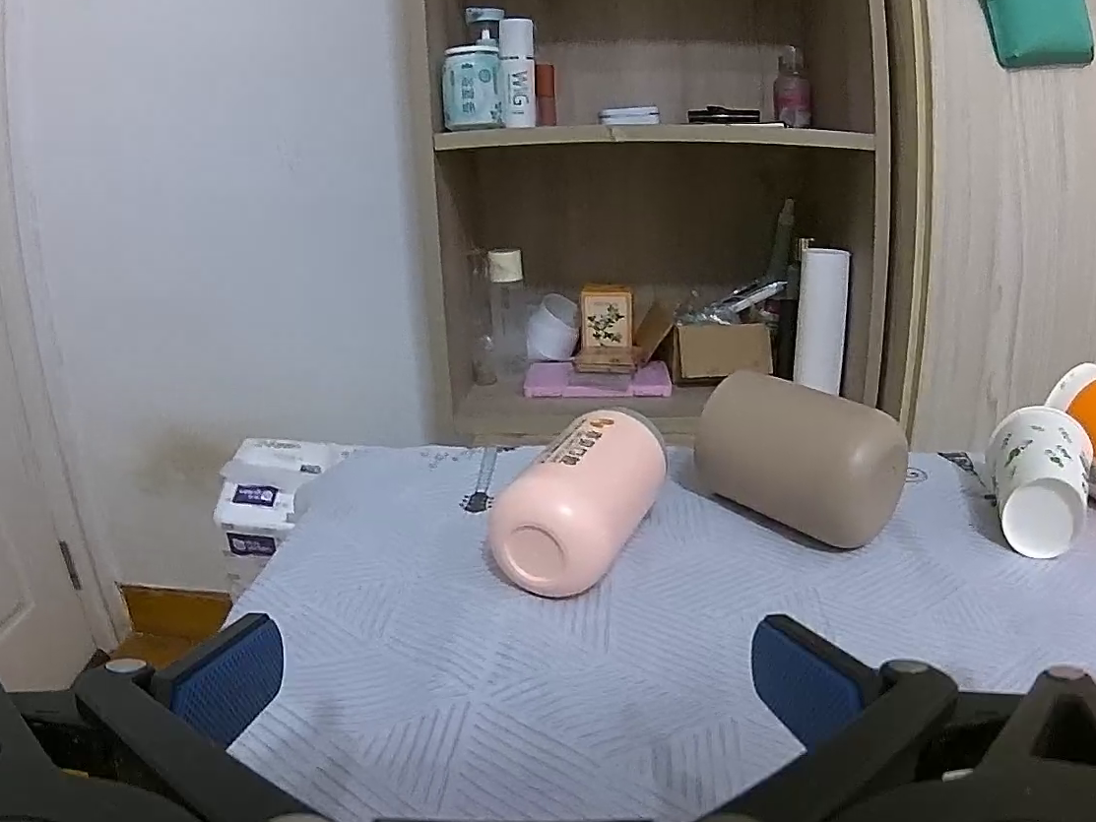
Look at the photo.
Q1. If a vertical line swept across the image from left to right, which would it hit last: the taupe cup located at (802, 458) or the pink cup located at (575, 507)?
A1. the taupe cup

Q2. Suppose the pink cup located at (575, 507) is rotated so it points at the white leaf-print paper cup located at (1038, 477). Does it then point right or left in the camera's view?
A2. right

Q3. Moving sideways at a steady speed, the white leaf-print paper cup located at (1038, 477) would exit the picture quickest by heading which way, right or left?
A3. right

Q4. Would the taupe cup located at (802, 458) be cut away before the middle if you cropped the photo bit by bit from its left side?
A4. no

